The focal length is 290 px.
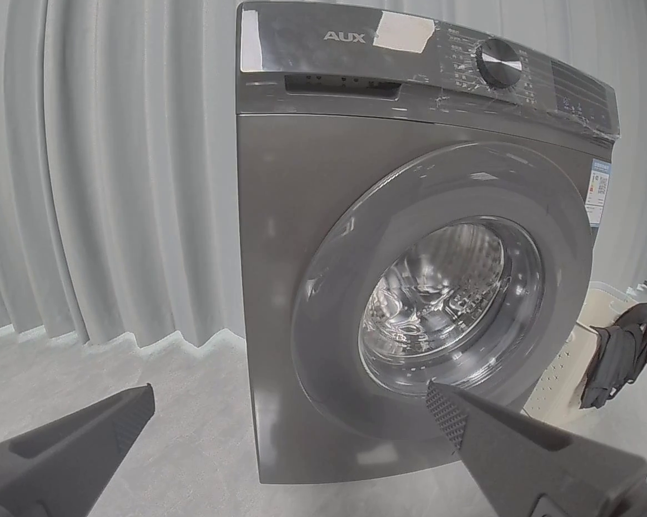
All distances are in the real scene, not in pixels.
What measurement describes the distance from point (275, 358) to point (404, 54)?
403 mm

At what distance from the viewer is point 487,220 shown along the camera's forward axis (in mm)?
345

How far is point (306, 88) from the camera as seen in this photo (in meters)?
0.26

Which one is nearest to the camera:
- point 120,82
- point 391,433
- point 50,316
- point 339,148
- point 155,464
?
point 339,148

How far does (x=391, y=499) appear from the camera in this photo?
53.3 centimetres

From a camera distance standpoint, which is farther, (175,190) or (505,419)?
(175,190)

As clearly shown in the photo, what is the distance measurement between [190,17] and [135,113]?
0.32 metres

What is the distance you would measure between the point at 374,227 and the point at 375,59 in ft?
0.57

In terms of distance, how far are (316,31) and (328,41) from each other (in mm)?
16

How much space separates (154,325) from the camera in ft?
3.00

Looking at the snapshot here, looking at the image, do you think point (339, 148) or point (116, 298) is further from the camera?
point (116, 298)

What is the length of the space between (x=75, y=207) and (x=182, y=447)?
0.77 m

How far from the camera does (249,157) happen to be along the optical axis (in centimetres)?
28.4

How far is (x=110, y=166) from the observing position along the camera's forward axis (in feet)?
2.20

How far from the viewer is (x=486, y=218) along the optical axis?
1.117 feet

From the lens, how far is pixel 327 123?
281mm

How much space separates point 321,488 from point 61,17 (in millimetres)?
1425

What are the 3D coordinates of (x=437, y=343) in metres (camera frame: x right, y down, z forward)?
(0.220, 0.162, 0.532)

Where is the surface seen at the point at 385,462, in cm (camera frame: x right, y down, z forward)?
(14.1, 43.2, 54.3)

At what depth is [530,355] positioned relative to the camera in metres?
0.43

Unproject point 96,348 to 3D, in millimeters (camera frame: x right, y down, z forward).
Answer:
(-817, 345, 842)

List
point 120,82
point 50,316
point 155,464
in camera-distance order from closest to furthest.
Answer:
point 155,464, point 120,82, point 50,316

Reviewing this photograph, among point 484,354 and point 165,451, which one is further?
point 165,451
